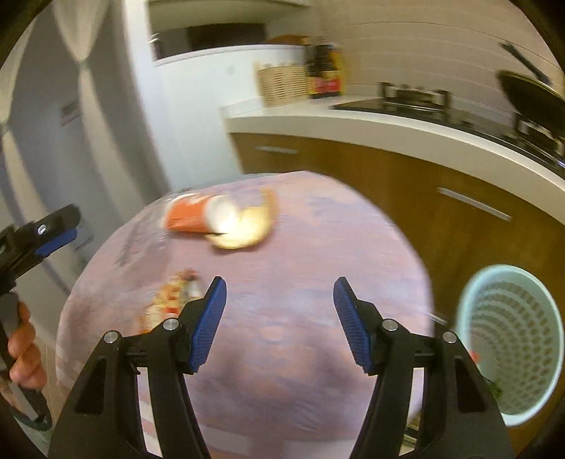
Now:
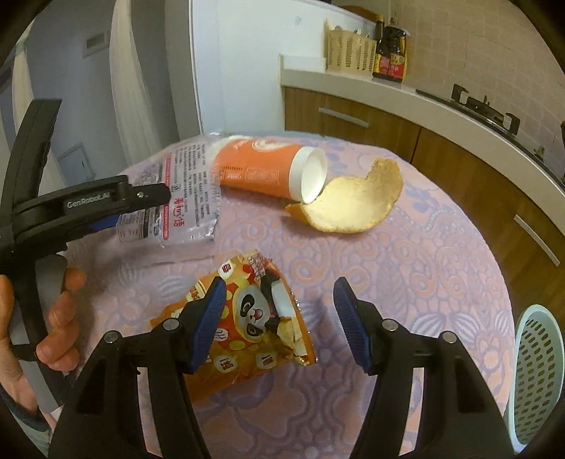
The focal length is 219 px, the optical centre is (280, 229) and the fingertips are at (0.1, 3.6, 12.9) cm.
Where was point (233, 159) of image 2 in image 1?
[175, 213]
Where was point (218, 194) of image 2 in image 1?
[166, 238]
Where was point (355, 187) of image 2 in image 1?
[253, 214]
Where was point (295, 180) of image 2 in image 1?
[209, 220]
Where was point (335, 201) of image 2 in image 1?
[241, 227]
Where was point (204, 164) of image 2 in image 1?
[158, 222]
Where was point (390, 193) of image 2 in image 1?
[269, 213]
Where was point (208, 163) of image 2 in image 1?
[161, 218]
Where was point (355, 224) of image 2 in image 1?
[251, 239]
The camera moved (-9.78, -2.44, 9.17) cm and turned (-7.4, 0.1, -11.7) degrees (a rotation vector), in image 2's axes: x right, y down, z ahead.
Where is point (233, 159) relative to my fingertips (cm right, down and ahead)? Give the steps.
Match in image 1: (175, 213)
Lens distortion: too large to triangulate
Estimated depth ≈ 20.1 cm
Right of the camera ≈ -4.6 cm
Down from the camera ≈ -6.8 cm
From the fingertips = (right, down, depth) - fingertips = (-4.6, -6.8, 20.1) - (0.1, 3.6, 12.9) = (-4.7, -10.4, 7.2) cm
Between the fingers? no
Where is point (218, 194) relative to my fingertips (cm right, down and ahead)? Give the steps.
Match in image 1: (166, 238)
Lens distortion: too large to triangulate
Estimated depth ≈ 17.6 cm
Right of the camera ≈ -5.2 cm
Down from the camera ≈ -3.0 cm
From the fingertips = (right, down, depth) - fingertips = (-5.2, -3.0, 17.6) - (0.1, 3.6, 12.9) = (-5.3, -6.6, 4.7) cm
Between the fingers? no
